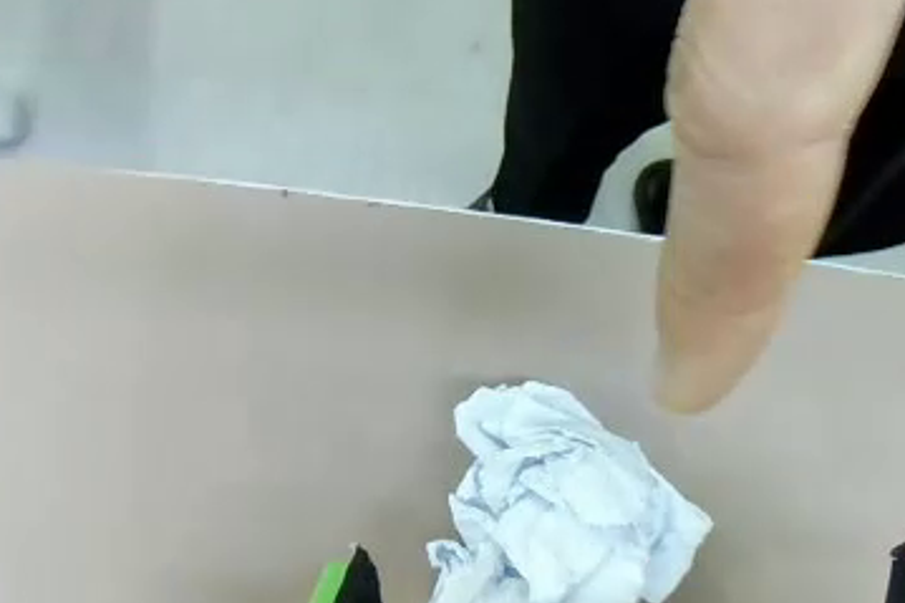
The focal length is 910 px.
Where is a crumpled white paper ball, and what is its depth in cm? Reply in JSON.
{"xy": [560, 528], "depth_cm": 15.7}
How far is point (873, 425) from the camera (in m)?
0.204
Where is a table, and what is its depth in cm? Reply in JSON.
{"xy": [66, 372], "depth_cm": 17.6}
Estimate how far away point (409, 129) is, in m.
1.093
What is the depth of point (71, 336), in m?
0.177
